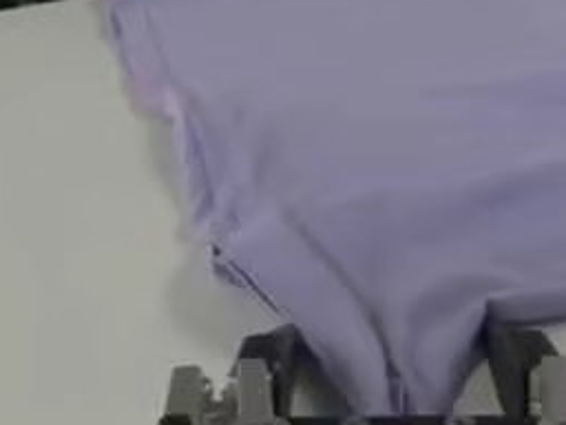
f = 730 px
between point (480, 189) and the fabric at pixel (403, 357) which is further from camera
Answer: point (480, 189)
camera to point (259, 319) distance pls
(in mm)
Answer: 269 mm
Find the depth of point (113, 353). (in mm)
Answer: 241 mm
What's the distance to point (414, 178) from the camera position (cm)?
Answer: 29.1 cm
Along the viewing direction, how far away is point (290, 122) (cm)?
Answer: 34.5 cm
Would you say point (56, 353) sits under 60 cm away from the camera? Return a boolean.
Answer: true
